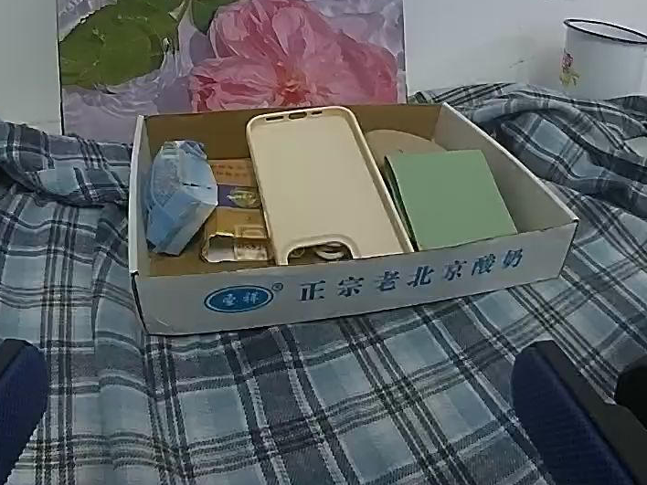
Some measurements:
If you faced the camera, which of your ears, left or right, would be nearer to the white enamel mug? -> Left.
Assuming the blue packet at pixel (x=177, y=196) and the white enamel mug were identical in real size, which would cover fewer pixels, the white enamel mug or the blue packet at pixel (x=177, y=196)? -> The white enamel mug.
